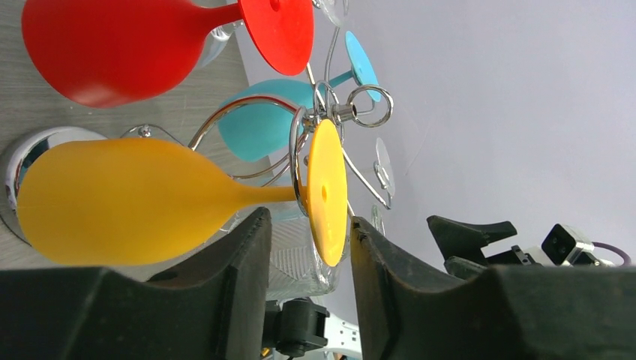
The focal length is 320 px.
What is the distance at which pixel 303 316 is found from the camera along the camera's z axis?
0.55 meters

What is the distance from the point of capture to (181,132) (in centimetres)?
54.7

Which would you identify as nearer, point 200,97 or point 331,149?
point 331,149

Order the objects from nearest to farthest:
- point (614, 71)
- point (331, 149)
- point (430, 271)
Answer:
point (430, 271)
point (331, 149)
point (614, 71)

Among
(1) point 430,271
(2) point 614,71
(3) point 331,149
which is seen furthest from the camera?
(2) point 614,71

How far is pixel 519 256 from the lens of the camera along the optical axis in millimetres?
399

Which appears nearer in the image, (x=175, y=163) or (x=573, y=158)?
(x=175, y=163)

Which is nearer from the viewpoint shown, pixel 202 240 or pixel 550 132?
pixel 202 240

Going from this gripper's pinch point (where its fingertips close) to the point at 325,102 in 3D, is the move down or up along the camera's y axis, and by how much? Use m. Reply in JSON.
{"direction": "up", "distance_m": 0.080}

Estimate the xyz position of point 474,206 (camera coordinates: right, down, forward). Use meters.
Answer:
(0.353, 0.058, 0.728)

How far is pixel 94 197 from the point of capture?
0.557 feet

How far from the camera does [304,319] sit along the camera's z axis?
1.783 ft

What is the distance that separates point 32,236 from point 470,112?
725mm

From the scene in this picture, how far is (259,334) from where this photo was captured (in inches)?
4.29

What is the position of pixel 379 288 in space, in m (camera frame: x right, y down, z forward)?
(0.014, 0.025, 0.074)

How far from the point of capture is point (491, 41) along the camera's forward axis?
647 mm

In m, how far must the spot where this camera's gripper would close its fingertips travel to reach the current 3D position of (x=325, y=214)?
0.01

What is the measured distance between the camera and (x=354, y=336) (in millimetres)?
588

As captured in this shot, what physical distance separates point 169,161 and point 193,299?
0.491 ft

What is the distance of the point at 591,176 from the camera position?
2.124ft

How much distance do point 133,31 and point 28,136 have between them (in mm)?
246

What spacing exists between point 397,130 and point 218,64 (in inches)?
16.39

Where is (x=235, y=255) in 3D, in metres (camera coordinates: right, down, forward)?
(-0.024, 0.021, 0.092)

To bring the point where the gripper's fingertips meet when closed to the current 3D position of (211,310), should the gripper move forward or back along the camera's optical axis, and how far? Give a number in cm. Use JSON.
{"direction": "back", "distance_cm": 9.3}

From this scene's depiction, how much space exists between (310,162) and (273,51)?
0.205 feet

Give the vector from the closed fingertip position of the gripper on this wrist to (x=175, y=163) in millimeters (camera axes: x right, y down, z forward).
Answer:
(-77, -28, 32)

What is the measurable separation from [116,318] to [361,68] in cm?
33.2
